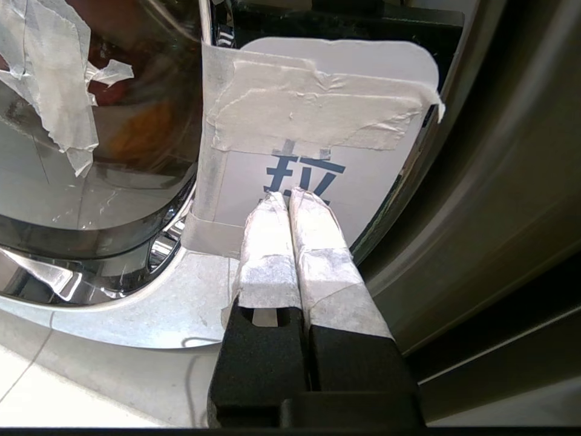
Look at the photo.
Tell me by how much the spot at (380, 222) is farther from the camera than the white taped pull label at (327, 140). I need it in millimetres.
24
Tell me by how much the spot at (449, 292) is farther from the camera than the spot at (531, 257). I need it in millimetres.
27
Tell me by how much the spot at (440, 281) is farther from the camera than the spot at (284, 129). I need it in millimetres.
61
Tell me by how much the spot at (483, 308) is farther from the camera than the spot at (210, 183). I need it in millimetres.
53
